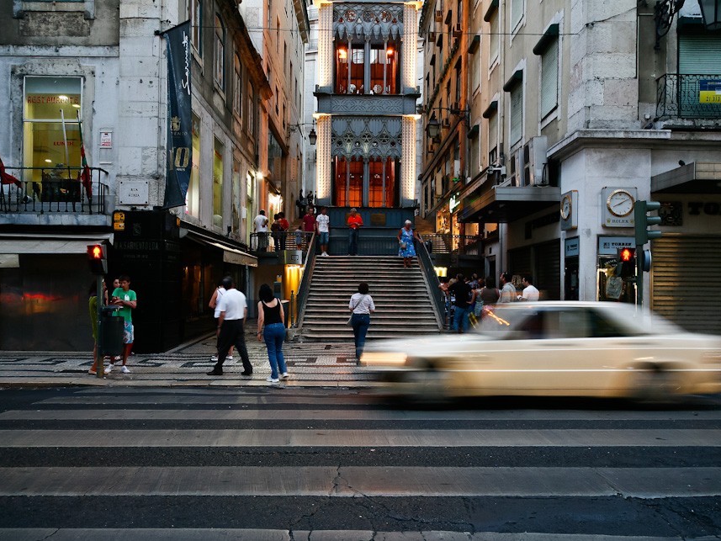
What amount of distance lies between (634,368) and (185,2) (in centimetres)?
1435

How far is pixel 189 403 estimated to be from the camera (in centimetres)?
879

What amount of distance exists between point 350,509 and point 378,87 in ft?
96.5

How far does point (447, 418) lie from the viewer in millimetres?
7642

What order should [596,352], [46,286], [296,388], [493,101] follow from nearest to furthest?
[596,352], [296,388], [46,286], [493,101]

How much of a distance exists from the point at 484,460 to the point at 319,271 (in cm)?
1591

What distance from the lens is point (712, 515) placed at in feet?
14.6

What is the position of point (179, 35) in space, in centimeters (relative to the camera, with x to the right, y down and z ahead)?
(-437, -567, 1477)

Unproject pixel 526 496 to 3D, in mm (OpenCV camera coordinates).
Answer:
(1291, 1763, 4793)

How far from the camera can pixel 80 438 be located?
6540mm

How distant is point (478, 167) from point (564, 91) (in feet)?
33.3

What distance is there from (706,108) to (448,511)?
47.2 ft

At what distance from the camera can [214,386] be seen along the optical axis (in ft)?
35.0

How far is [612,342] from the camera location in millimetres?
8156

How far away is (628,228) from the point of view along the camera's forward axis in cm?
1499

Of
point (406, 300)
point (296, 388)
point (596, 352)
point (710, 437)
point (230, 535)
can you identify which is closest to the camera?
point (230, 535)

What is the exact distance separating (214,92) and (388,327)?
9361mm

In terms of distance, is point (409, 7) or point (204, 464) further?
point (409, 7)

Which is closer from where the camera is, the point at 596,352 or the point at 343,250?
the point at 596,352

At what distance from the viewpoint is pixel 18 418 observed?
7599 millimetres

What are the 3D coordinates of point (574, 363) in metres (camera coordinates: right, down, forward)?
(2.80, 1.22, 8.07)

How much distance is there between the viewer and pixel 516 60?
2114 centimetres

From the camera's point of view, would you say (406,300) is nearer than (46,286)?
No
